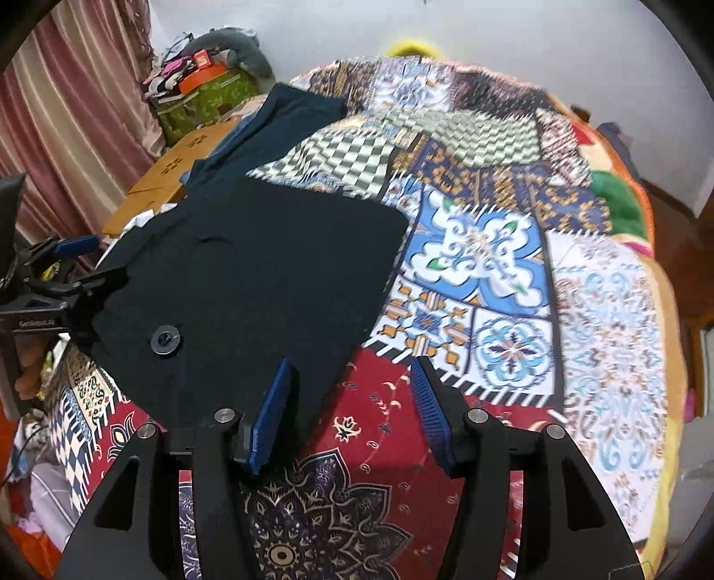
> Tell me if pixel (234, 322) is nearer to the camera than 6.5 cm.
no
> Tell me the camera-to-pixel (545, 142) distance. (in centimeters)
31 cm
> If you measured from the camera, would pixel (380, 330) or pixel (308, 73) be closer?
pixel (380, 330)
